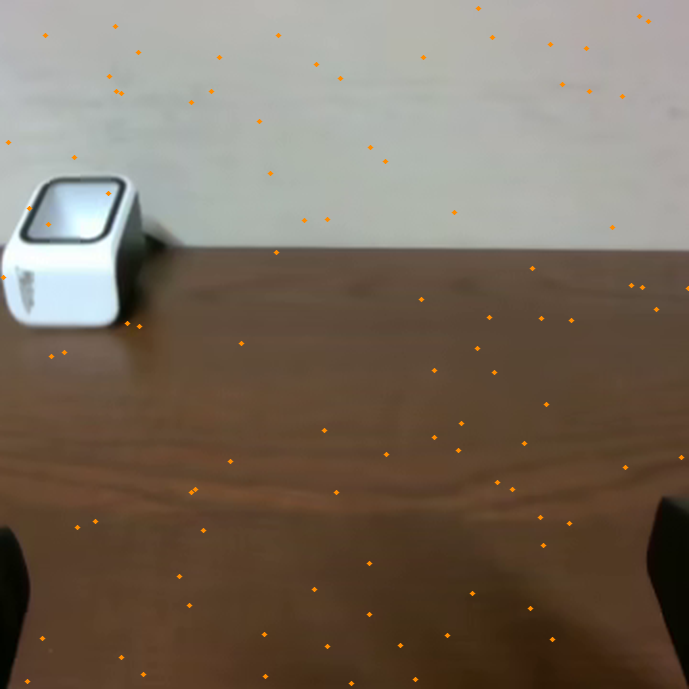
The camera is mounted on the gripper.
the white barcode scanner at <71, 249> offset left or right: left by 18.6 centimetres
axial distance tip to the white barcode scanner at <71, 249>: 37.1 centimetres
